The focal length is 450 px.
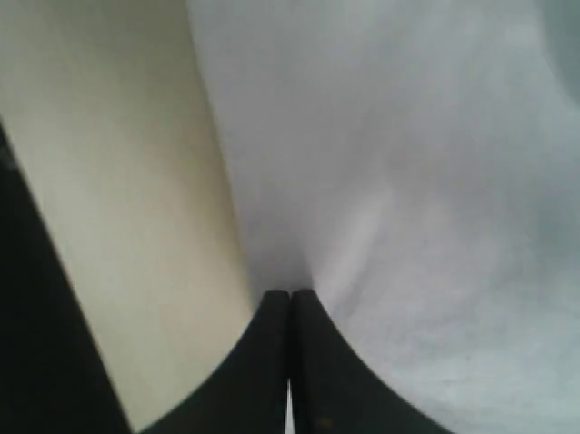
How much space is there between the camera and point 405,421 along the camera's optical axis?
0.212ft

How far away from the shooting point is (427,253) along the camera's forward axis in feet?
0.39

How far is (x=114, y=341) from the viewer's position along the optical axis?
0.17 meters

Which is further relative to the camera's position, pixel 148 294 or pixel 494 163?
pixel 148 294

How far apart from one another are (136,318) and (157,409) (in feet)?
0.11

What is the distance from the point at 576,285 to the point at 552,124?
0.125 ft

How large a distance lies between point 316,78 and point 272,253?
0.05 meters

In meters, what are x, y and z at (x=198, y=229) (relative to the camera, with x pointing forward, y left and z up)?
(0.145, 0.030, -0.004)

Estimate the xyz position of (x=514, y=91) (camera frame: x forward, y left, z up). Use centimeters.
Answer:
(10.4, -5.2, 2.9)

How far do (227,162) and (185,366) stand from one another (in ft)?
0.24

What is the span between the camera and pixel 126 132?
0.15 metres

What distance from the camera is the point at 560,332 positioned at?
0.11m

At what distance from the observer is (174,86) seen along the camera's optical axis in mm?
142

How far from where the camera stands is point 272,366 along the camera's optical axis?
0.267 feet

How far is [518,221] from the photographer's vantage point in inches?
4.33

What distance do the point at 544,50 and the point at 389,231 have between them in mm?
55

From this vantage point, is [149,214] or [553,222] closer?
[553,222]

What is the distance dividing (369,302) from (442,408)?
1.29 inches

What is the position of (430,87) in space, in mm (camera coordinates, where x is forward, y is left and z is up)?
(110, -34, 32)

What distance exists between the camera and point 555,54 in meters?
0.10
